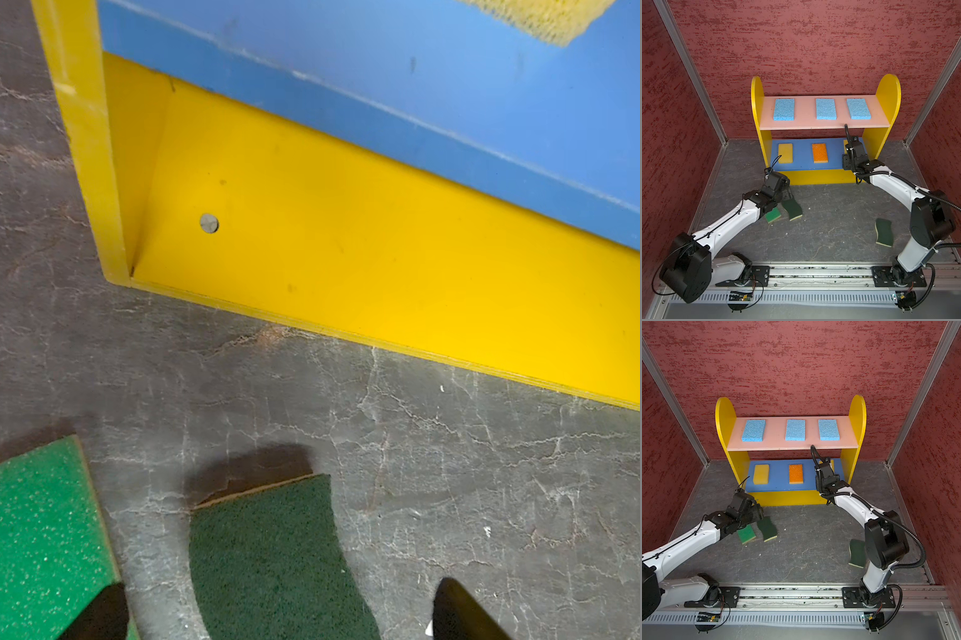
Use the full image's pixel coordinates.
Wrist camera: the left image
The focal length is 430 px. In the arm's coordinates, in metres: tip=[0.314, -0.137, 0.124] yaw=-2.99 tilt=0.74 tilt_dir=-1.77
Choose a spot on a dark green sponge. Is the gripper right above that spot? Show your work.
Dark green sponge: pixel (288, 596)
Where the gripper would land: (215, 535)
Error right in the picture ≈ 0.032 m
Error up in the picture ≈ -0.025 m
Picture right, in the arm's axes = (cos(yaw), sin(yaw)) = (cos(-2.99), sin(-2.99)) = (-0.989, -0.151)
Picture up, in the arm's axes = (-sin(yaw), cos(yaw)) = (0.151, -0.989)
Move = error right · picture right + error up · picture up = 0.032 · (-0.989, -0.151) + (-0.025) · (0.151, -0.989) = (-0.035, 0.020) m
Target = tip + move = (0.314, -0.137) + (-0.035, 0.020) = (0.279, -0.117) m
Distance to move = √((-0.035)² + 0.020²) = 0.040 m
Lined up (within 0.02 m)? 0.040 ≥ 0.02, so no
